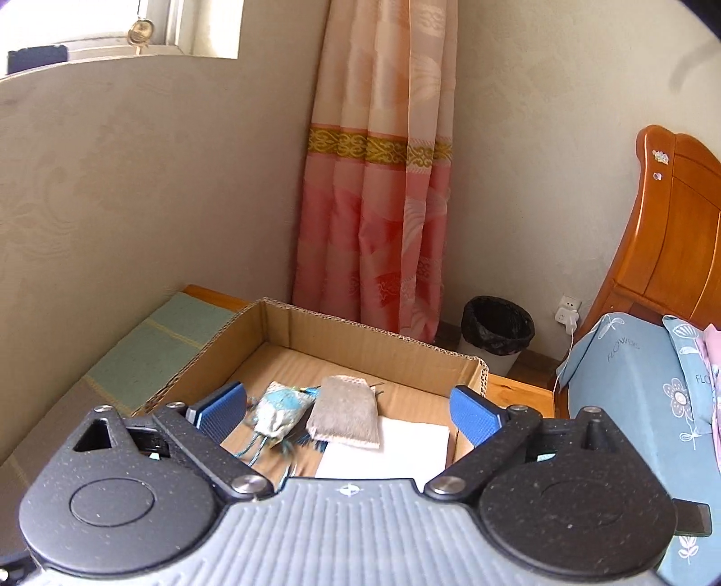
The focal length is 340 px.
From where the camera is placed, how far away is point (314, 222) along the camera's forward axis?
2.542 ft

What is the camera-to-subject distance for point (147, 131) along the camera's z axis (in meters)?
0.32

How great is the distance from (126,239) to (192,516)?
426 mm

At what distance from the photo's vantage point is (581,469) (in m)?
0.05

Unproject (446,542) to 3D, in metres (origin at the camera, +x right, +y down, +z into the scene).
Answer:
(0.015, 0.037, 0.042)

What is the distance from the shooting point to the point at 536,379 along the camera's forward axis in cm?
112.6

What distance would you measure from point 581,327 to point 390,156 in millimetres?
881

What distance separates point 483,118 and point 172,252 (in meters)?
0.93

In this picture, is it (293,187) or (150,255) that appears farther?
(293,187)

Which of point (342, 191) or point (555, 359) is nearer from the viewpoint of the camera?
point (342, 191)

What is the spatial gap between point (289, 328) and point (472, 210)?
2.844 feet

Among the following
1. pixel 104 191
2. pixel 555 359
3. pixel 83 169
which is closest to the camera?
pixel 83 169

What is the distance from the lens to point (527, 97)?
765 mm

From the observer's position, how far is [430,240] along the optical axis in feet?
2.82

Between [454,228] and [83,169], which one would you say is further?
[454,228]

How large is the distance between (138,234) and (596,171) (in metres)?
1.19

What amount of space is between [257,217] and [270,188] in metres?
0.07

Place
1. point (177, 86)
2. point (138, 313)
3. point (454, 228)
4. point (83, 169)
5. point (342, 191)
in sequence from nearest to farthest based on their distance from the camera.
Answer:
point (83, 169) → point (177, 86) → point (138, 313) → point (342, 191) → point (454, 228)

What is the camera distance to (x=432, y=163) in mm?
704

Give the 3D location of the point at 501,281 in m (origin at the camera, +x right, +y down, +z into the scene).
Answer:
(0.533, -0.101, 1.100)

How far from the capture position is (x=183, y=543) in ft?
0.12

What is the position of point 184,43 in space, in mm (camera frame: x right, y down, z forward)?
(-278, -445, 376)

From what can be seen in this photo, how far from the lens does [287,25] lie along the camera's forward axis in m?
0.46
